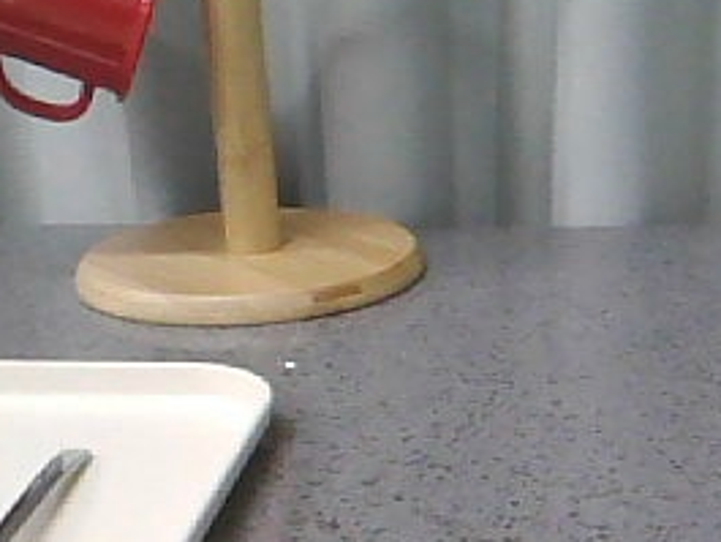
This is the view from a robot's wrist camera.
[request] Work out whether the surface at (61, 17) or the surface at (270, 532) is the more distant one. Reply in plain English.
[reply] Of the pair the surface at (61, 17) and the surface at (270, 532), the one farther out is the surface at (61, 17).
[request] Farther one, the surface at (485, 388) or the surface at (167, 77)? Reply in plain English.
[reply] Comparing the surface at (167, 77) and the surface at (485, 388), the more distant object is the surface at (167, 77).
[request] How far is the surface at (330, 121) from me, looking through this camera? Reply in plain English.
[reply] The distance from the camera to the surface at (330, 121) comes out to 67.8 centimeters.
